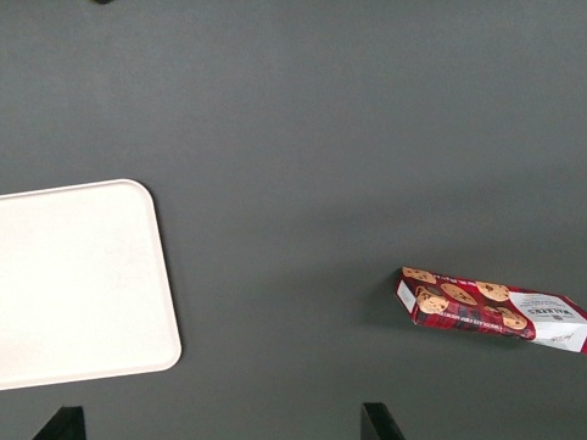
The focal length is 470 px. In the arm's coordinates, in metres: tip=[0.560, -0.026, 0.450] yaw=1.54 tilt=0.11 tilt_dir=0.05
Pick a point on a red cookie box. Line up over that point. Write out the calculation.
Red cookie box: at (538, 322)
Spot straight below the gripper: (238, 207)
Offset right in the image ≈ 0.293 m
Offset up in the image ≈ -0.097 m
Image right, in the arm's axes = (cos(yaw), sin(yaw)) = (cos(1.54), sin(1.54)) = (0.031, 1.000)
Image up, in the arm's axes = (-sin(yaw), cos(yaw)) = (-1.000, 0.031)
Move = offset right × image right + offset up × image up = 0.293 × (0.031, 1.000) + (-0.097) × (-1.000, 0.031) = (0.106, 0.290) m
Target = tip + move = (0.560, -0.026) + (0.106, 0.290) = (0.666, 0.264) m
Distance to move = √(0.106² + 0.290²) = 0.309 m
Already lined up (within 0.02 m)? 0.309 ≥ 0.02, so no
